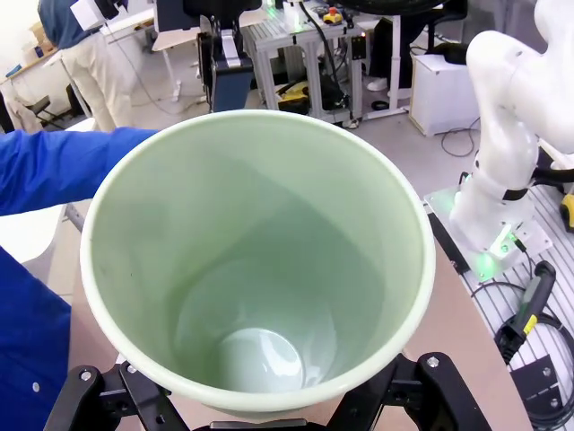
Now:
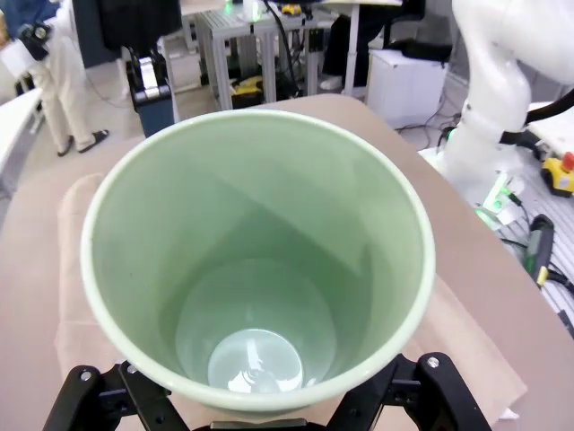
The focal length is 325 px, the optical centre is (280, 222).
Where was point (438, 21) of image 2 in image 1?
[482, 16]
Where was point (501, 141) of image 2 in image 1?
[505, 198]
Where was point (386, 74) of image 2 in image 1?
[428, 80]
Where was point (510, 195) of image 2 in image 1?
[517, 241]
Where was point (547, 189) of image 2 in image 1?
[563, 227]
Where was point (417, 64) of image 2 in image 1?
[460, 69]
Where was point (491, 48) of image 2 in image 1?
[499, 111]
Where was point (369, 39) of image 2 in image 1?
[414, 37]
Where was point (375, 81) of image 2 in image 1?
[419, 85]
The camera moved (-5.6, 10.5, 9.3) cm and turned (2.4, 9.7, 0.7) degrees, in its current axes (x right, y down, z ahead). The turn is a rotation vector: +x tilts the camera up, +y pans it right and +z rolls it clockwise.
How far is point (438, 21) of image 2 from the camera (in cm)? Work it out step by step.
Same point in image 1: (482, 16)
Lens distortion: too large to triangulate
Depth by eye ≈ 264.4 cm
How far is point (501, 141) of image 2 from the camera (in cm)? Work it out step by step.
Same point in image 1: (505, 198)
Lens distortion: too large to triangulate
Depth by eye ≈ 42.9 cm
